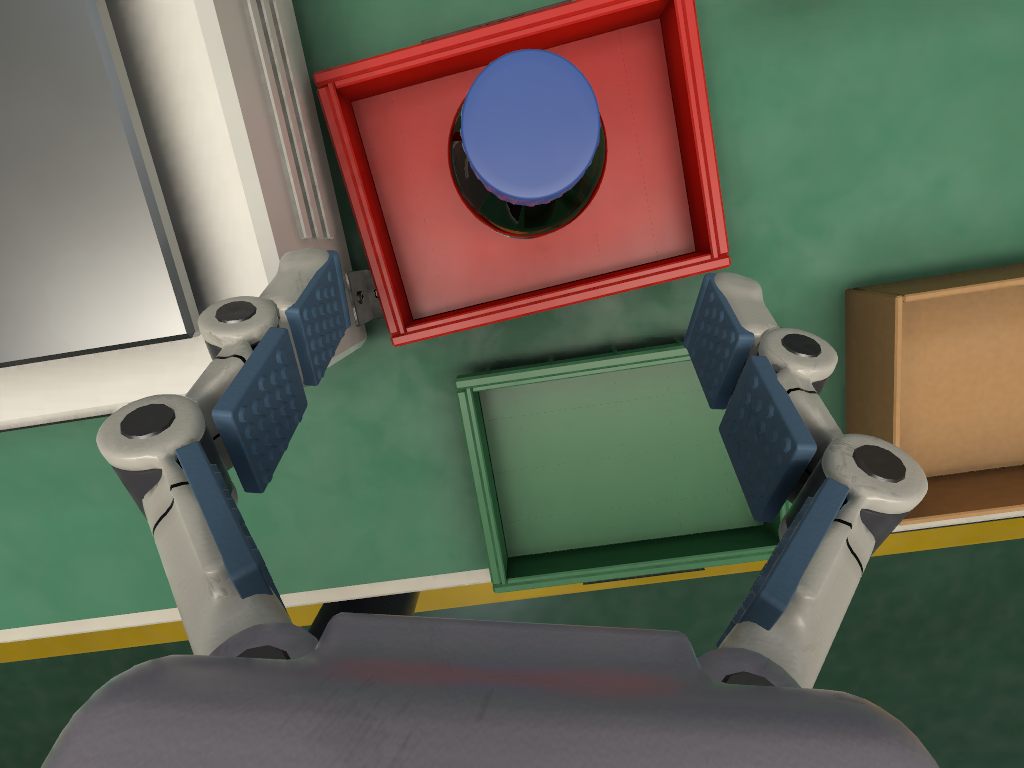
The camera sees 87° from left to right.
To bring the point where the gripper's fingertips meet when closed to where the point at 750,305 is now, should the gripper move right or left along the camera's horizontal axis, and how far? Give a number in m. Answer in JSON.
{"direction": "right", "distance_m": 0.053}

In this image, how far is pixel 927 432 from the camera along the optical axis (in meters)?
0.35

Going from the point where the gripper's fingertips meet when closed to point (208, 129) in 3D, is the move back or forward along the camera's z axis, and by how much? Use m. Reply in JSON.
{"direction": "forward", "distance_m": 0.075}

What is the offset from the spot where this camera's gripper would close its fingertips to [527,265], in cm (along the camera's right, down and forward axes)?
(0.8, -5.4, 19.3)

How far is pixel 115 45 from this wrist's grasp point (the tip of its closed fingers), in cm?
18.5

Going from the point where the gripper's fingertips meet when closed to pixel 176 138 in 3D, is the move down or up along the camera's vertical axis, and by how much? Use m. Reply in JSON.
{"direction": "up", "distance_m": 0.079}

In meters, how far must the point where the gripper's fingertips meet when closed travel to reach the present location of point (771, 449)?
0.07

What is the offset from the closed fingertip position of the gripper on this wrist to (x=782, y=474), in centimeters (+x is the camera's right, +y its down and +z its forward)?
(4.6, 3.4, -4.2)

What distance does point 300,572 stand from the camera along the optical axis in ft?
1.30

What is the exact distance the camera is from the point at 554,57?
177 millimetres

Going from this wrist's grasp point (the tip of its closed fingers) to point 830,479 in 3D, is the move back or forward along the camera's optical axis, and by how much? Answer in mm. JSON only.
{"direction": "back", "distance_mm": 52}

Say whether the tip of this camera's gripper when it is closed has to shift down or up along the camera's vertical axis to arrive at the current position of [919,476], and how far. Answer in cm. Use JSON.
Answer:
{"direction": "down", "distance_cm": 3.3}

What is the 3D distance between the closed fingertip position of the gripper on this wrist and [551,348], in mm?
212

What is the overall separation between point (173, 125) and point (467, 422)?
0.20 m

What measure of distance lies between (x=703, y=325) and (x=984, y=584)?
1638 mm

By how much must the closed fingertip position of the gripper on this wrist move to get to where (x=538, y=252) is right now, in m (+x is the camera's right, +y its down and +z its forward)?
(0.014, -0.062, 0.191)

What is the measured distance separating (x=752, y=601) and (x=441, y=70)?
0.31 m

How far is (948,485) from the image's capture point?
0.35m

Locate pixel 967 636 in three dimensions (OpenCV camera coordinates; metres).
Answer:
(1.105, 0.613, 1.316)

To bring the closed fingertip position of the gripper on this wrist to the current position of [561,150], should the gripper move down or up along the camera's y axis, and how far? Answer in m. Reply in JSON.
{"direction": "up", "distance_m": 0.061}
